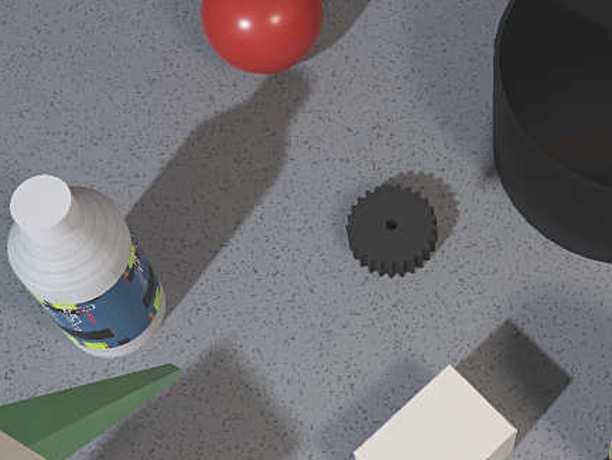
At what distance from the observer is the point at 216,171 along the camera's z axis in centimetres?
76.5

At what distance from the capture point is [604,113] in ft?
2.455

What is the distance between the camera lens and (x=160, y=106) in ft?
2.587

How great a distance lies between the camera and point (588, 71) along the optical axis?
762 mm

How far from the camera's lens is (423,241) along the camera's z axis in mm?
710

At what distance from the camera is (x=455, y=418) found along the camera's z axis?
25.05 inches

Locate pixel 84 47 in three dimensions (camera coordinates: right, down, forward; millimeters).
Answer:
(-146, -120, 814)

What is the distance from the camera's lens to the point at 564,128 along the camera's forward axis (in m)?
0.747

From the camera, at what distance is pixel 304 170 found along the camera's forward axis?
0.758 m

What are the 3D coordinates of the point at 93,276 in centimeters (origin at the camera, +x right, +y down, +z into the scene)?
(-10.8, 2.4, 62.9)

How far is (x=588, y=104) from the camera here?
0.752m
